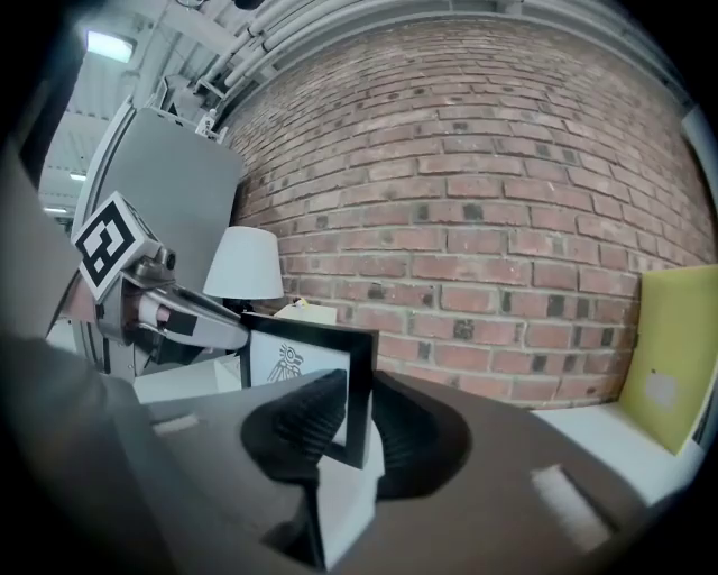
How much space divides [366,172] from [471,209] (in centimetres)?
26.5

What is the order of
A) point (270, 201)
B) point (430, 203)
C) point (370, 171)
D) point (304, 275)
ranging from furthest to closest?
point (270, 201), point (304, 275), point (370, 171), point (430, 203)

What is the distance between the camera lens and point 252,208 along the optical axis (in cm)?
58.7

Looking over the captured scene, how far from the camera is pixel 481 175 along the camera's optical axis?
0.894 ft

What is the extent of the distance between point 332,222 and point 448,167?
30.3cm

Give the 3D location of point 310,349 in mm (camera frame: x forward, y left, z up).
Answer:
(121, 38, -47)

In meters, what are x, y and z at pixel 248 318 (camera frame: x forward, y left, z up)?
(0.151, 0.113, -0.032)

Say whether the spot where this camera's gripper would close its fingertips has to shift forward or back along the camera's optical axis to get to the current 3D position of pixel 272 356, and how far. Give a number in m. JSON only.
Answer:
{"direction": "forward", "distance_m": 0.025}

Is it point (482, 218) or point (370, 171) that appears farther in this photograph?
point (370, 171)

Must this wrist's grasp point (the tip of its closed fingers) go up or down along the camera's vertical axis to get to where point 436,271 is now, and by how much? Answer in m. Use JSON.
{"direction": "up", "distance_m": 0.084}

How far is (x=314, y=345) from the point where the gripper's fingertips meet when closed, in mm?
32

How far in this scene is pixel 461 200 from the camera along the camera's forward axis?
0.965 ft

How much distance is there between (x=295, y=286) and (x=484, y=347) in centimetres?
48.8

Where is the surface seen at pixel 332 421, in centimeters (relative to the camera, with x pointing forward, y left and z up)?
(9.1, 1.8, -8.6)

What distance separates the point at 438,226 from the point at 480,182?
0.136m

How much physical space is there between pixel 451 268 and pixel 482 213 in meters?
0.130

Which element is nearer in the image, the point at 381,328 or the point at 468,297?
the point at 468,297

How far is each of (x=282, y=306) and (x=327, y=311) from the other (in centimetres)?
20.7

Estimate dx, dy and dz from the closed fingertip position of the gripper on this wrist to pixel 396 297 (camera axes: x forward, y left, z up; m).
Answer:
(0.246, -0.082, 0.032)

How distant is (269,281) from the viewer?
1.244 feet

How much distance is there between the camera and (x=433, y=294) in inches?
12.67

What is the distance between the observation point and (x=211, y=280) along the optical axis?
319mm

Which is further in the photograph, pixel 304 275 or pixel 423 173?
pixel 304 275

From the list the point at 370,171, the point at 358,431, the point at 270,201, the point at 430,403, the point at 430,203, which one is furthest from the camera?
the point at 270,201

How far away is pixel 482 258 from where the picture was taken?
28.1 cm

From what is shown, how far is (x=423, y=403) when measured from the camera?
2.47 inches

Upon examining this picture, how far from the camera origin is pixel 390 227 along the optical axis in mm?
359
